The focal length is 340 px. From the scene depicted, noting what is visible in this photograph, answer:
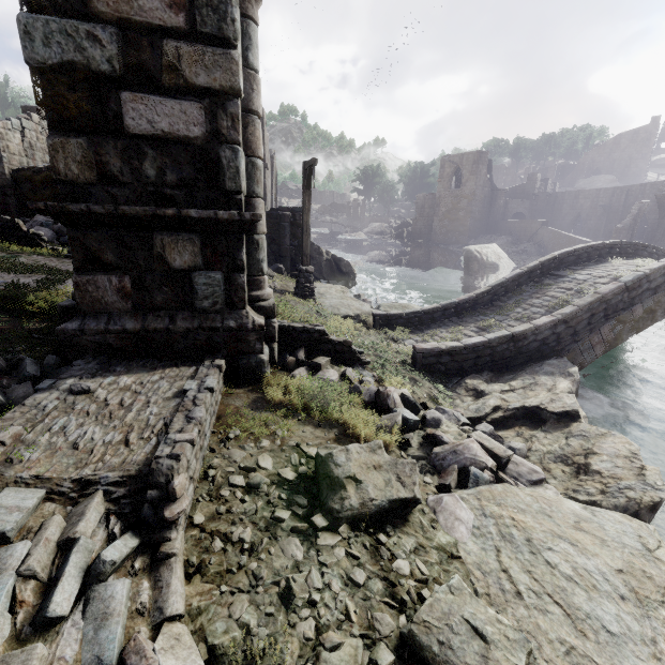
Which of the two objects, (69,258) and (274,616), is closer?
(274,616)

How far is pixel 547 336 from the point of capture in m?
9.77

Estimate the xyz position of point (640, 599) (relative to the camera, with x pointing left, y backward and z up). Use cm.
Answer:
(-292, -321, -252)

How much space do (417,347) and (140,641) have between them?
26.0 ft

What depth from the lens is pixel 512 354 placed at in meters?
9.73

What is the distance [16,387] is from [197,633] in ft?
12.5

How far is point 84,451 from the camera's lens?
11.2ft

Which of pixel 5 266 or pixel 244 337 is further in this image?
pixel 5 266

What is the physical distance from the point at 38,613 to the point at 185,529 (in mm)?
1143

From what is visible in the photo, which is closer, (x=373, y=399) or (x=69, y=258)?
(x=373, y=399)

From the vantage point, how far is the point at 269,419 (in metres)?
5.02

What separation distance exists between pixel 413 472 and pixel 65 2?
7.16m

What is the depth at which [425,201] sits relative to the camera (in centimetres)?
5146

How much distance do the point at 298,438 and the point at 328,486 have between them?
120cm

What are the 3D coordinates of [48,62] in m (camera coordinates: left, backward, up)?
(3.56, -4.34, 3.39)

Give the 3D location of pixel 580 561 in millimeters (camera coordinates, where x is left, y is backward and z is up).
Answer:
(-2604, -3567, -2403)

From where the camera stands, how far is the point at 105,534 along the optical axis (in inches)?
110

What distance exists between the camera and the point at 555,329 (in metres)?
9.74

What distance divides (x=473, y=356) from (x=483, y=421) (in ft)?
8.44

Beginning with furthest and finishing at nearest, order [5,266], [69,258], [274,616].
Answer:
[69,258] → [5,266] → [274,616]

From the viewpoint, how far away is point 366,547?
333 cm

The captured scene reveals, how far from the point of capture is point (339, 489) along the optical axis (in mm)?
3623

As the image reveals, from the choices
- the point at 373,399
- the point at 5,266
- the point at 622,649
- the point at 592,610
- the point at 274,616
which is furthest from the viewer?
the point at 5,266
